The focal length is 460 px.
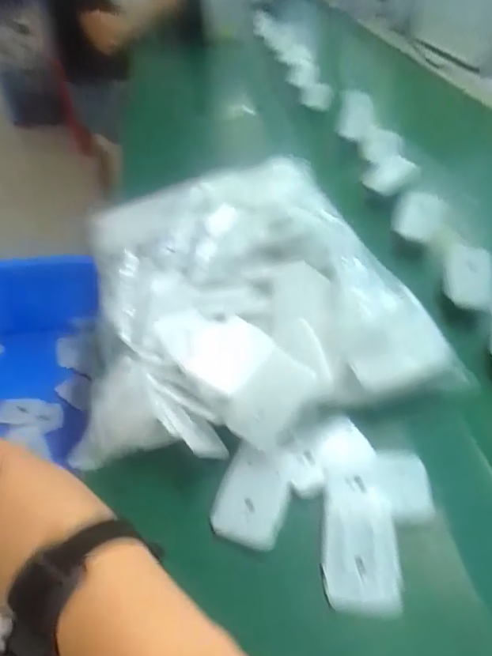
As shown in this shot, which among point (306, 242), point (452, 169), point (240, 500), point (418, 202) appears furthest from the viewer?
point (452, 169)

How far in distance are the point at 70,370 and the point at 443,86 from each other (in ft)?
2.866

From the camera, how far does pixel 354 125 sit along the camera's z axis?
2.890 ft

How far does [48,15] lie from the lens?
1132 mm

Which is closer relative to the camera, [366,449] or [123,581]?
[123,581]

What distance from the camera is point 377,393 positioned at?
1.171 ft

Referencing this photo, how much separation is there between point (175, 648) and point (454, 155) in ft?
3.691

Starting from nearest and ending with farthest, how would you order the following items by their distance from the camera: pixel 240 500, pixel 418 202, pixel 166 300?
pixel 240 500 → pixel 166 300 → pixel 418 202

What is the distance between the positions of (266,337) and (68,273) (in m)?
0.467

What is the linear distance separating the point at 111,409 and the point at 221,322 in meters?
0.110

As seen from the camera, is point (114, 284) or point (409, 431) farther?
point (114, 284)

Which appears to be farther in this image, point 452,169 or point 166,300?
point 452,169

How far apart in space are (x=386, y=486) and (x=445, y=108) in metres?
0.903

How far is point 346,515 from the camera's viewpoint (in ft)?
1.014

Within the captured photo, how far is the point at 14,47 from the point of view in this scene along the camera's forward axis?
1.436 m

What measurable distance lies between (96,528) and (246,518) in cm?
10.1

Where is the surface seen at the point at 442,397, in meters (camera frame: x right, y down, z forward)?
(0.152, 0.054, 0.356)

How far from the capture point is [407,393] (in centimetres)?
35.7

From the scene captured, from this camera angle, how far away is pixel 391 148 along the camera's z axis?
62.7 cm

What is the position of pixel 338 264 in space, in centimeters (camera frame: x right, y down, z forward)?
(8.5, -5.9, 42.7)

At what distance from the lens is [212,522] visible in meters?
0.312

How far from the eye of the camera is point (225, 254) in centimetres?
42.0

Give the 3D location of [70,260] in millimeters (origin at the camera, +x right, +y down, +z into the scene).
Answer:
(-266, -103, 702)
